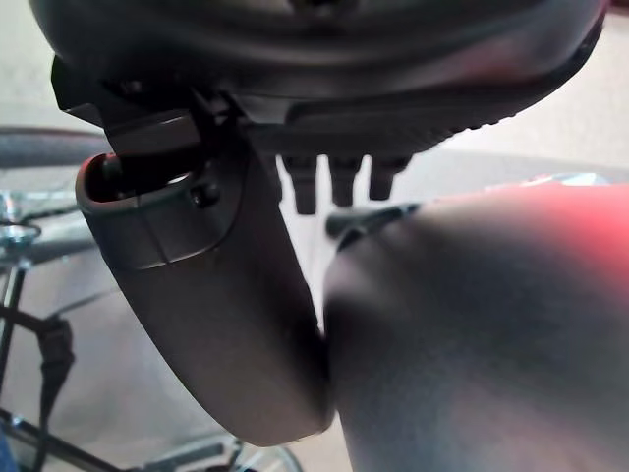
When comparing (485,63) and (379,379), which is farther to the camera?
(379,379)

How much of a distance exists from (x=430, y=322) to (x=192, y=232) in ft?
0.20

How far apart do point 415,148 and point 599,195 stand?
4.8 centimetres

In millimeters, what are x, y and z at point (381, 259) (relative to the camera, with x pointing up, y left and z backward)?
(-5, -21, -90)

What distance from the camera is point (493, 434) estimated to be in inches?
2.52

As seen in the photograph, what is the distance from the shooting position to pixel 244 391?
7.9cm

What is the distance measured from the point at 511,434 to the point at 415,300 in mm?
34

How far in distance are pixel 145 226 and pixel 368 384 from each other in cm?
6.5

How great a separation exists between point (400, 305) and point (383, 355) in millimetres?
14

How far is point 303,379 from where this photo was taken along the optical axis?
84mm

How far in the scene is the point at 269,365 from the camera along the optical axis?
3.05 inches

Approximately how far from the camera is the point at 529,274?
0.246 ft

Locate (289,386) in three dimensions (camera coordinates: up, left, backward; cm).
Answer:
(-4.0, 0.7, -8.3)

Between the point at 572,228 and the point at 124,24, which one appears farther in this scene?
the point at 572,228

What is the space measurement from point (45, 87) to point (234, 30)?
82.1 centimetres

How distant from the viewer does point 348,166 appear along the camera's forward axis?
4.92 inches

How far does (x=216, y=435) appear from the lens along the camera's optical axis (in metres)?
0.61

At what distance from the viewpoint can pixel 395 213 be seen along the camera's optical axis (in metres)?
0.10

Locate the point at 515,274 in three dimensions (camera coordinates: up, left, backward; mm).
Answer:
(-8, -52, -76)

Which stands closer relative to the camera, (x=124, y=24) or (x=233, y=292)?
(x=124, y=24)

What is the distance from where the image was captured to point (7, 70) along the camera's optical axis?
599mm
